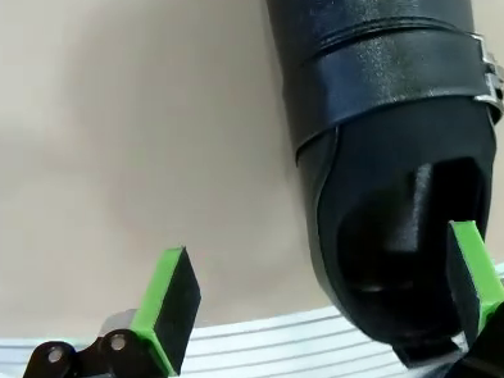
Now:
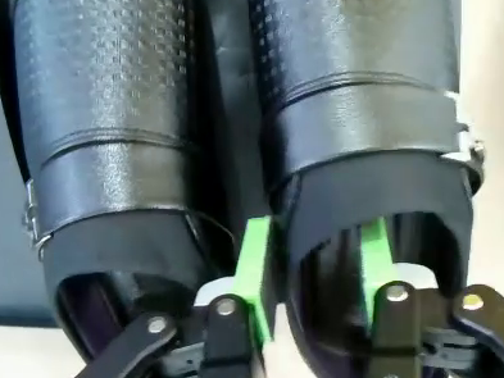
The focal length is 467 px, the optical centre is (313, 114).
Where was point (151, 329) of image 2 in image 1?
on the gripper
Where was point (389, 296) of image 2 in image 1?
on the gripper
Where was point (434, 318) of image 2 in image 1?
on the gripper
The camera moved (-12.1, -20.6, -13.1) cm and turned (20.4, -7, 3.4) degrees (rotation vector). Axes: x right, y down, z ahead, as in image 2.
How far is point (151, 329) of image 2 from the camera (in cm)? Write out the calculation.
Match in image 1: it moves with the camera, so can't triangulate
Depth by eye ≈ 9.9 cm
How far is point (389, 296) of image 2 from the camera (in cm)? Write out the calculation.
Match in image 1: it moves with the camera, so can't triangulate
Depth by eye ≈ 10.1 cm
